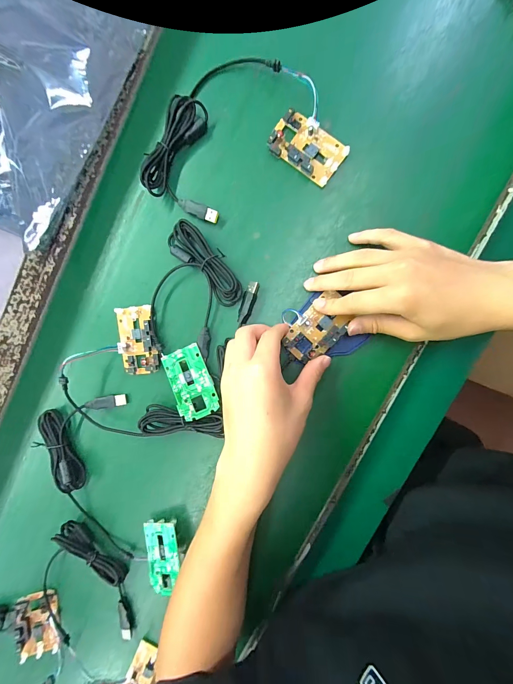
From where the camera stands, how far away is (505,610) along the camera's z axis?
0.18 metres

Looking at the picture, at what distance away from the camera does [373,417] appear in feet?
1.01

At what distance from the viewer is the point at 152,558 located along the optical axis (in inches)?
13.05

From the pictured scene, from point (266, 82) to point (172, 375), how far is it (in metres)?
0.33

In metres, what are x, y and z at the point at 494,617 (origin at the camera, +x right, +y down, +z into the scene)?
(0.155, 0.179, 0.184)

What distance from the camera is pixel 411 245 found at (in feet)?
0.83

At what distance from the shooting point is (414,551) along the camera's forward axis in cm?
27.8

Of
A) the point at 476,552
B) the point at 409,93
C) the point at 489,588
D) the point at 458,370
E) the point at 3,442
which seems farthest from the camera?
the point at 3,442

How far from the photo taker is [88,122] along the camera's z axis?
0.33m

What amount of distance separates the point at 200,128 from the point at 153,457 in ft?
1.31

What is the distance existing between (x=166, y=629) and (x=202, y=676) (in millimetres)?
49

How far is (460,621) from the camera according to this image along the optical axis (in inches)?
7.71

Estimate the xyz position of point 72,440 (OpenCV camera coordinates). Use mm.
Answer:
(-228, 122, 351)

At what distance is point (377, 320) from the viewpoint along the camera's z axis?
0.887 ft

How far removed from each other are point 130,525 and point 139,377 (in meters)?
0.20

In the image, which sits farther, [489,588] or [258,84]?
[258,84]

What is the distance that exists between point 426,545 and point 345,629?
0.11 meters

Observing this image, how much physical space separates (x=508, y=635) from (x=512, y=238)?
31.7cm

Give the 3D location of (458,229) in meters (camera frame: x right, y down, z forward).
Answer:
(0.202, -0.113, 0.282)

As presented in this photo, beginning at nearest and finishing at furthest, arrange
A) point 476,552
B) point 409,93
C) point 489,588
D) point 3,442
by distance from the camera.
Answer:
point 489,588, point 476,552, point 409,93, point 3,442

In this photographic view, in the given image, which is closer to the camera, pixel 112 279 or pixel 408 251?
pixel 408 251

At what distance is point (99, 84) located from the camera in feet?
1.06

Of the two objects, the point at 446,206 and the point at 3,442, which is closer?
the point at 446,206
